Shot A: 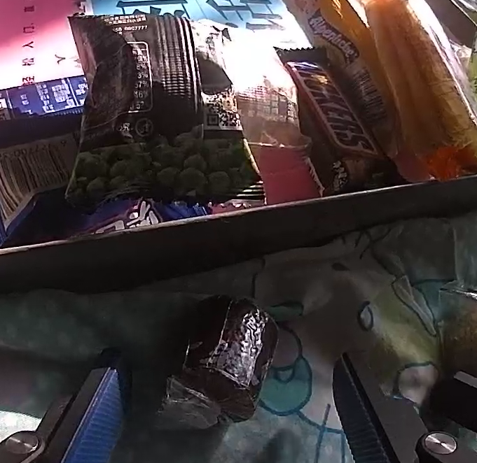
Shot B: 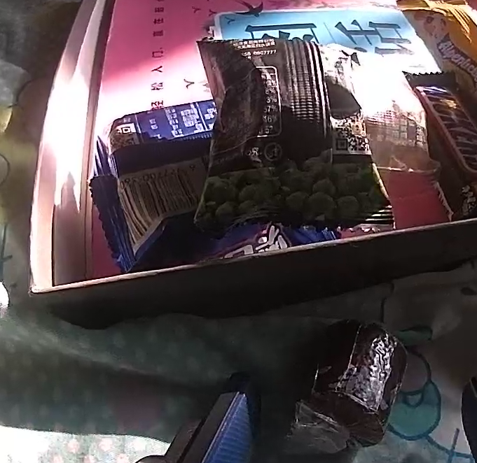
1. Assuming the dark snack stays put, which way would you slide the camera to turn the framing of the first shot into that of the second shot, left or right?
left
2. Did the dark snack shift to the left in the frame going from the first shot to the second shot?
no
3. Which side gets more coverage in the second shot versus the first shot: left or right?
left
